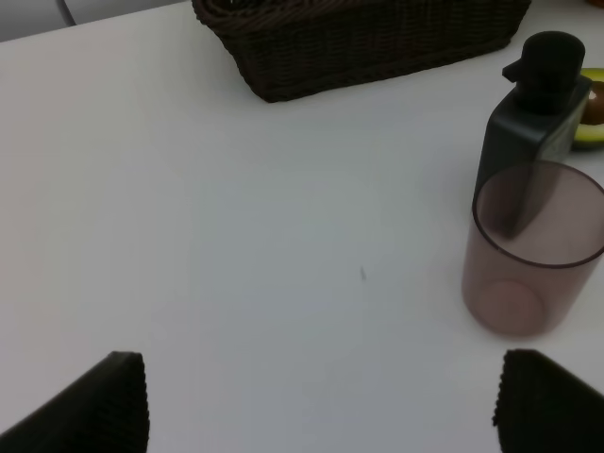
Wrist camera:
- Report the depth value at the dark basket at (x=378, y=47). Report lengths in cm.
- 48.5cm
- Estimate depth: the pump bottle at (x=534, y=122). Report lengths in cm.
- 33.9cm
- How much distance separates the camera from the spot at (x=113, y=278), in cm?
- 40.9cm
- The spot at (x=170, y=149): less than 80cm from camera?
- yes
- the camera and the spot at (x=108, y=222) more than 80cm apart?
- no
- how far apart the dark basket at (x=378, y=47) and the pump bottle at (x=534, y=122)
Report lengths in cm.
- 18.5cm
